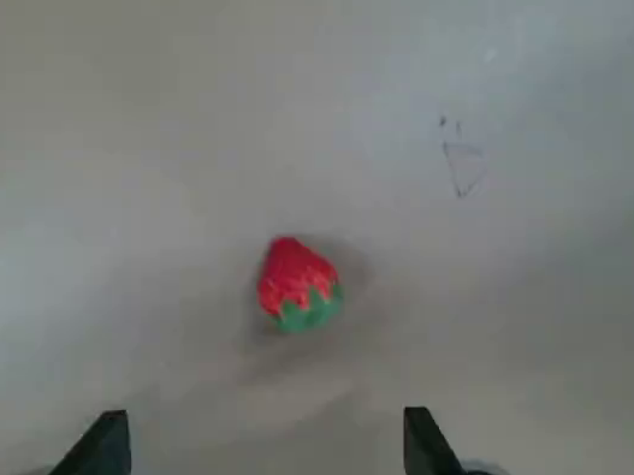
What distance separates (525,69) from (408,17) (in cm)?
4.9

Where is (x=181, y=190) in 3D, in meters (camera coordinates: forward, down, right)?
(0.187, -0.019, -0.055)

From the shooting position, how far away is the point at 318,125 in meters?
0.18

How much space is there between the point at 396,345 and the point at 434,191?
2.52 inches

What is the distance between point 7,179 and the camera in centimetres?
18.8

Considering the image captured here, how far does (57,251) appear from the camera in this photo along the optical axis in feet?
0.62

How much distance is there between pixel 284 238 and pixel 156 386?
0.275 feet

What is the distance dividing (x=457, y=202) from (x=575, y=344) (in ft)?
0.24

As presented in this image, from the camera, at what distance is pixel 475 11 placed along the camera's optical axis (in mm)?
181

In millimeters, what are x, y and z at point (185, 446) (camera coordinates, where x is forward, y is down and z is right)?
(195, 90, -57)

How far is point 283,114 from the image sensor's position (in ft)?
0.61

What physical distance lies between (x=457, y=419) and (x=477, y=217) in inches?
3.28

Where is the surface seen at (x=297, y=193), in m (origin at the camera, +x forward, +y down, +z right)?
(0.187, -0.018, -0.008)

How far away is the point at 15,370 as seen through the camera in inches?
7.64

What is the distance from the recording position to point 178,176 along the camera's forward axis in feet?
0.61

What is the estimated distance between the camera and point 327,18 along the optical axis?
0.18 meters

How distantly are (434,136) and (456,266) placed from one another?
52 mm

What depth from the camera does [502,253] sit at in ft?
0.61
